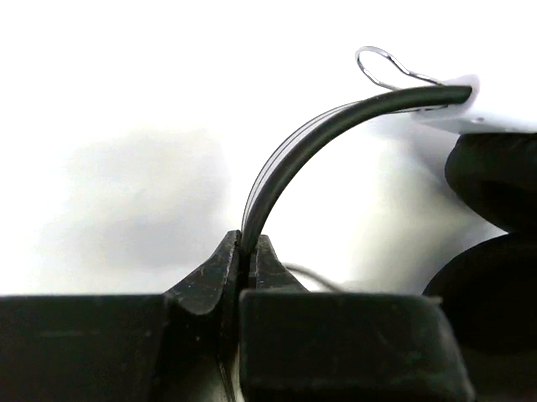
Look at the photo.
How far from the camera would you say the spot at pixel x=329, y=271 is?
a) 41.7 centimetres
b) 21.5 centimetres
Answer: b) 21.5 centimetres
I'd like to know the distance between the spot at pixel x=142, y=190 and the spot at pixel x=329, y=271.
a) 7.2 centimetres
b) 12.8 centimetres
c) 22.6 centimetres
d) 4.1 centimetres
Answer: b) 12.8 centimetres
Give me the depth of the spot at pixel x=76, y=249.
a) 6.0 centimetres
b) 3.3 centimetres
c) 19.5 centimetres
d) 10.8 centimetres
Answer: c) 19.5 centimetres
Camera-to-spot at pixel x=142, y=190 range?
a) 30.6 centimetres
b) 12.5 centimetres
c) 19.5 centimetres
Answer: c) 19.5 centimetres
